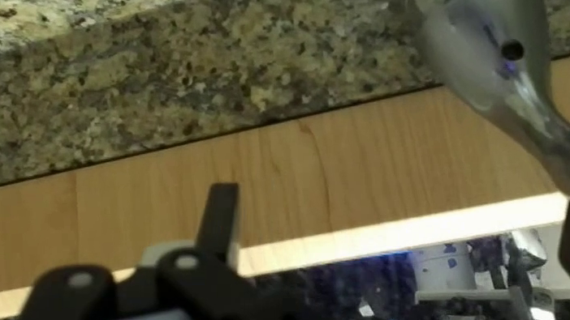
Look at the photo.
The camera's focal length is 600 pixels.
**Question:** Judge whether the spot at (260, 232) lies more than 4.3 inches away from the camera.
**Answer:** Yes

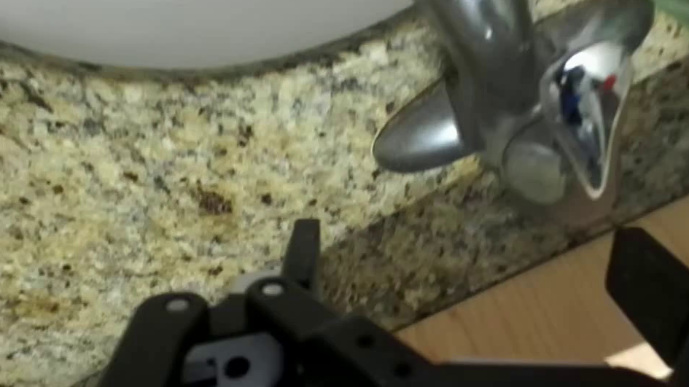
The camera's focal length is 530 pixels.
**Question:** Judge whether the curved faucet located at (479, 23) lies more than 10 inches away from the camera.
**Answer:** No

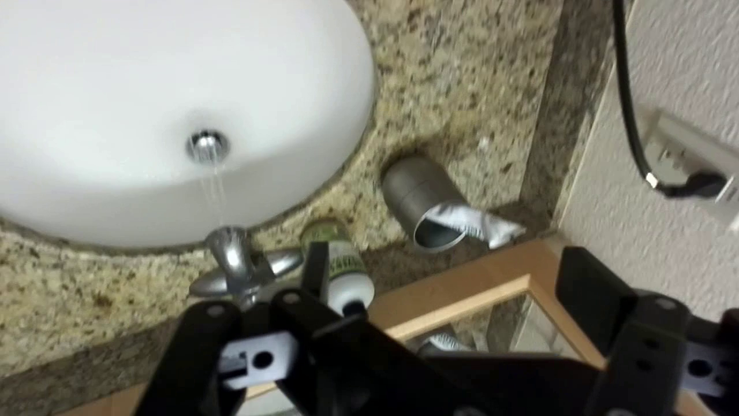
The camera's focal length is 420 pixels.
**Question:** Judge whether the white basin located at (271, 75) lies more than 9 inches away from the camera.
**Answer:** Yes

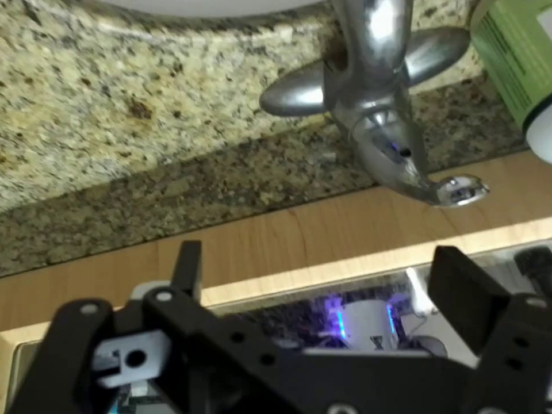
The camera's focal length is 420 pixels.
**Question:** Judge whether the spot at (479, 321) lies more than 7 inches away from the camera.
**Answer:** No

